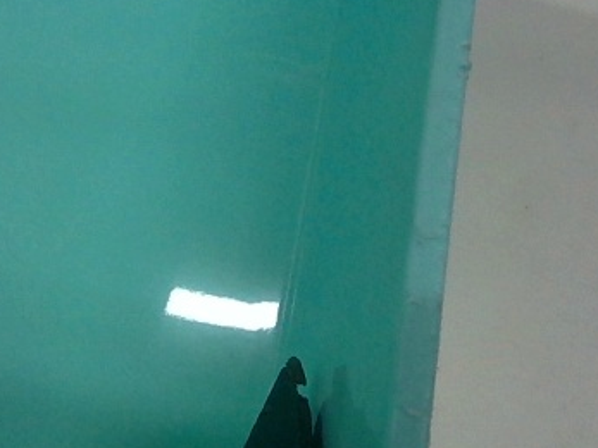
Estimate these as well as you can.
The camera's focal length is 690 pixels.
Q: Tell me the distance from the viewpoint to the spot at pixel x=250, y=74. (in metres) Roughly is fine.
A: It's about 0.17 m away.
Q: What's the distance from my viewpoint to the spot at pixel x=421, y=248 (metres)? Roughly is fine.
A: The spot at pixel x=421, y=248 sits about 0.07 m away.
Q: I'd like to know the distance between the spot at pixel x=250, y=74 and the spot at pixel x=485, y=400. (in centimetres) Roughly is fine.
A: That's roughly 10 cm.
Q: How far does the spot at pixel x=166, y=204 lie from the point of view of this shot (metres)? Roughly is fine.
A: About 0.16 m from the camera.
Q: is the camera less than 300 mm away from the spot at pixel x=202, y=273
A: yes
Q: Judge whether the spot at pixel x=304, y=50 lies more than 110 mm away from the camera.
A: yes
